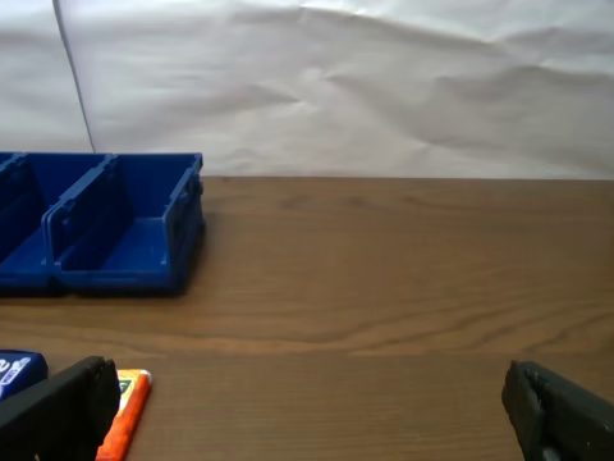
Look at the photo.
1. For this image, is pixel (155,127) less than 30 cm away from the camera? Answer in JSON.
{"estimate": false}
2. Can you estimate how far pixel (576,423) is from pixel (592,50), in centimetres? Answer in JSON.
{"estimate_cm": 60.2}
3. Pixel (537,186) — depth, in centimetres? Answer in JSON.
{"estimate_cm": 59.5}
